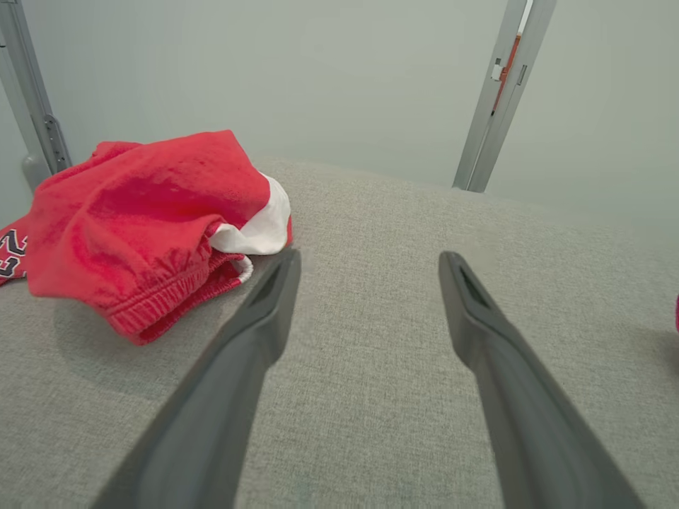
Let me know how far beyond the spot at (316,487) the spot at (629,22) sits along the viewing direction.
34.7 centimeters
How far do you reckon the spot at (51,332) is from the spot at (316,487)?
18.8 centimeters
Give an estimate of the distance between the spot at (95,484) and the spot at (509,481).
18.6 centimeters
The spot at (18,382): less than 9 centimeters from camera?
no
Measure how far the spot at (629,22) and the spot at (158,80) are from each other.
89.7 centimeters
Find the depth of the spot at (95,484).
16.1 centimeters
